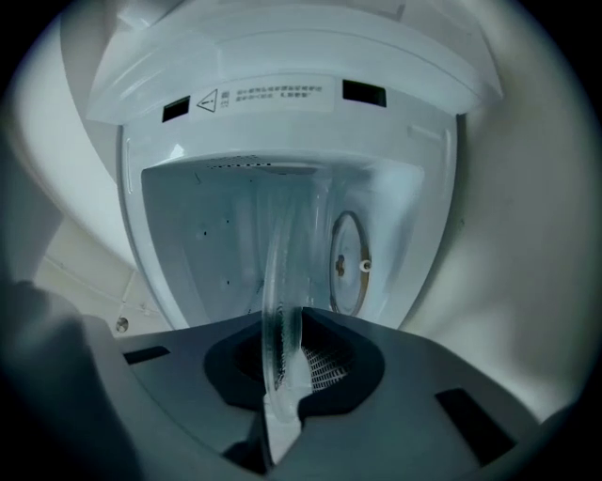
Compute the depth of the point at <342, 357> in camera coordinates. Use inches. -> 2.4 in
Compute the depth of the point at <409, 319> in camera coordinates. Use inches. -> 4.1 in
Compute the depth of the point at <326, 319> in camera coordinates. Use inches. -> 3.4 in
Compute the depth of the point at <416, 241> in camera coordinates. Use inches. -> 3.2 in
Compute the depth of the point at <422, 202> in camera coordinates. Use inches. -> 2.8 in
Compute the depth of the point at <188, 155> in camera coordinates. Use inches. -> 2.5 in
